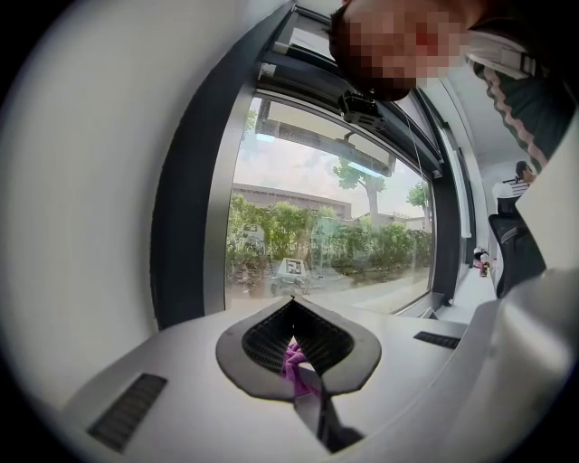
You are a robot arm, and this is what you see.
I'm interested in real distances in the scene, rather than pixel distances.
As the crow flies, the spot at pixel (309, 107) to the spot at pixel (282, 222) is 29.0 centimetres.
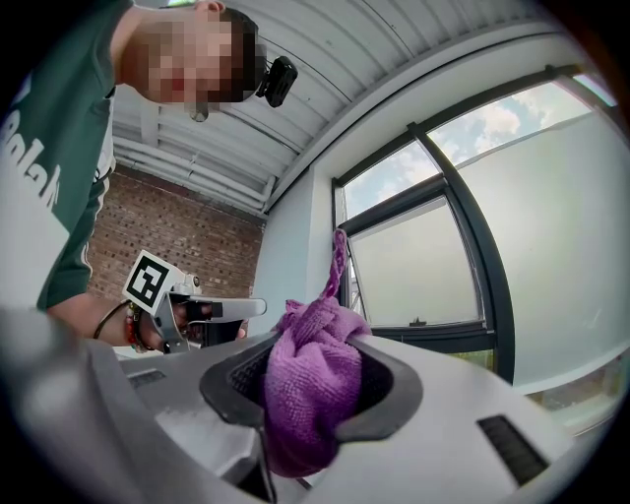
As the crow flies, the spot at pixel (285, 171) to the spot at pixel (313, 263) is 132.5 centimetres.
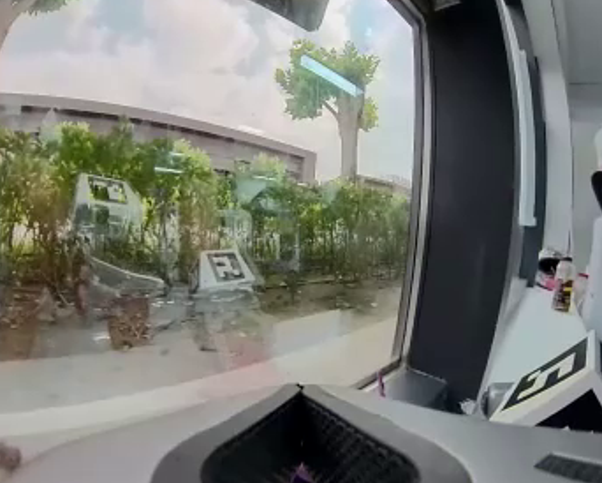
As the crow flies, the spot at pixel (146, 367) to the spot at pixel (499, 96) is 48.2 centimetres.
